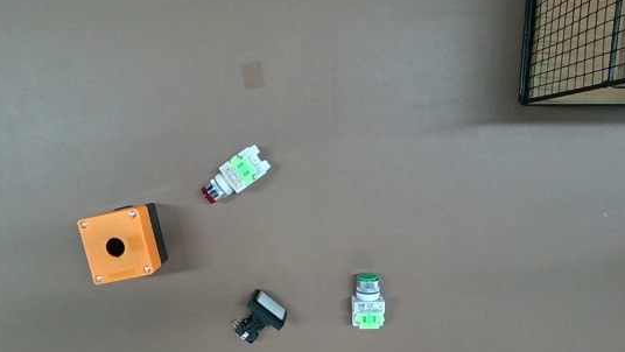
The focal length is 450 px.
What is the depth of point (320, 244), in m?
0.561
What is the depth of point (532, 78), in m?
0.515
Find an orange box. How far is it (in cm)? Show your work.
Pixel: (124, 240)
Endpoints: (86, 253), (161, 235)
Size in pixels = √((161 - 86)² + (253 - 235)²) = 77 px
True size ≈ 8.5 cm
Depth = focal length · true size / size in pixels = 450 · 8.5 / 77 = 49.7 cm
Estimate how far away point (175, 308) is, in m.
0.581
